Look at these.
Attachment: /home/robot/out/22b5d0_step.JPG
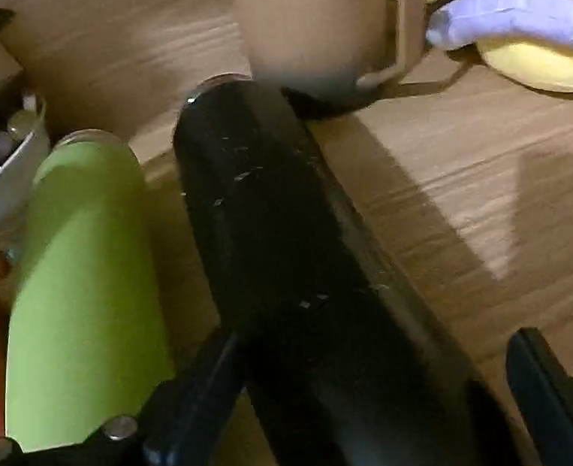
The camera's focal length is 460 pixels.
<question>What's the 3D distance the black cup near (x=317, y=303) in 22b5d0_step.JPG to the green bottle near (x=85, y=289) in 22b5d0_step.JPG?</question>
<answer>3.2 inches</answer>
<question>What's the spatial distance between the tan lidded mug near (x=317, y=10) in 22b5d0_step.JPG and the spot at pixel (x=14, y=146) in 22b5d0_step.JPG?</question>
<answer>7.3 inches</answer>
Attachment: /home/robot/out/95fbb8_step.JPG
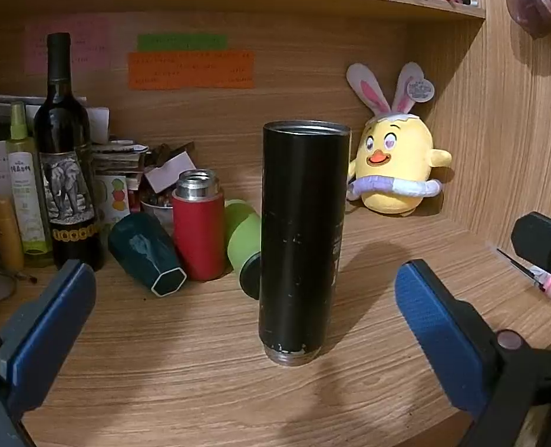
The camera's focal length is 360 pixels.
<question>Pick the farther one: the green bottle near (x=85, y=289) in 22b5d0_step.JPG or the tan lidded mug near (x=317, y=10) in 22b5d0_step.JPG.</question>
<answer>The tan lidded mug</answer>
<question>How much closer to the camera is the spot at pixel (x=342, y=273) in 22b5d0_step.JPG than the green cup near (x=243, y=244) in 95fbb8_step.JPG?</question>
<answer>11.4 inches</answer>
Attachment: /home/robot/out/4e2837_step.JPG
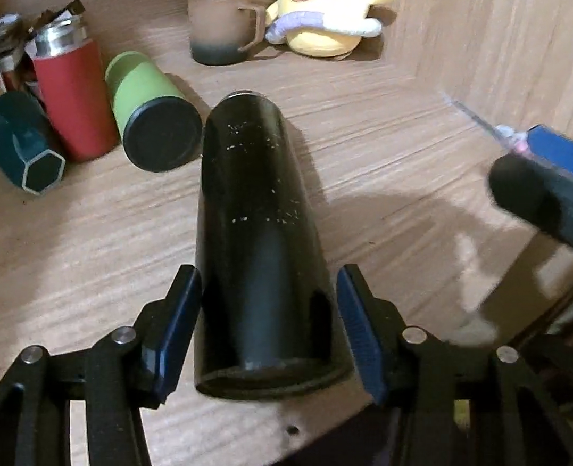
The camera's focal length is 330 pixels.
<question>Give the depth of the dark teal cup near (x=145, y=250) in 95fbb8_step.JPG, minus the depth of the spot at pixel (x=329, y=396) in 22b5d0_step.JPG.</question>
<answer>11.2 inches</answer>
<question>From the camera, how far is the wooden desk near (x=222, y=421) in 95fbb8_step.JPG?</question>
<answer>10.0 inches</answer>
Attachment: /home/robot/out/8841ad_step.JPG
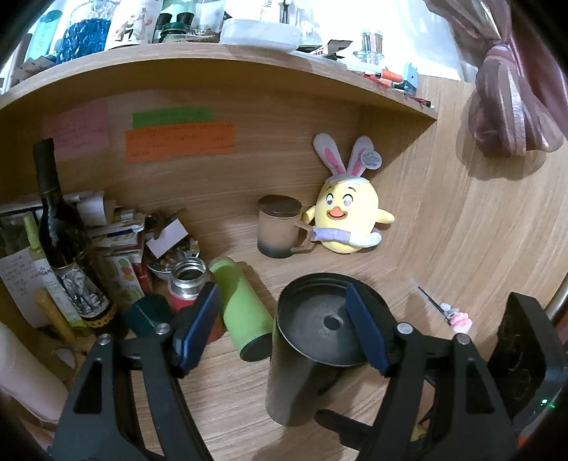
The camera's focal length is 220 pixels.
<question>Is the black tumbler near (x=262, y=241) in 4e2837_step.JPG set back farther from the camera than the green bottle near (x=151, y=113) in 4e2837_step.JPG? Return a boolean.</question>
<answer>False</answer>
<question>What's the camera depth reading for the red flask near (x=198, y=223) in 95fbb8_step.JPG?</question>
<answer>15.8 inches</answer>
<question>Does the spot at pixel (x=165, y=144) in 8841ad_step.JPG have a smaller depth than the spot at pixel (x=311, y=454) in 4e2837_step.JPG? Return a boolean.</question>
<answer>False</answer>
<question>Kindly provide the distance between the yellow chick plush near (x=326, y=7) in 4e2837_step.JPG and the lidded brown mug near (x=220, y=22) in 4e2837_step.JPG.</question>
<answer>5.8 inches</answer>
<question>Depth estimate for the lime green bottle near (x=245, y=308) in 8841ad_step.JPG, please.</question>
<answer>10.8 inches</answer>
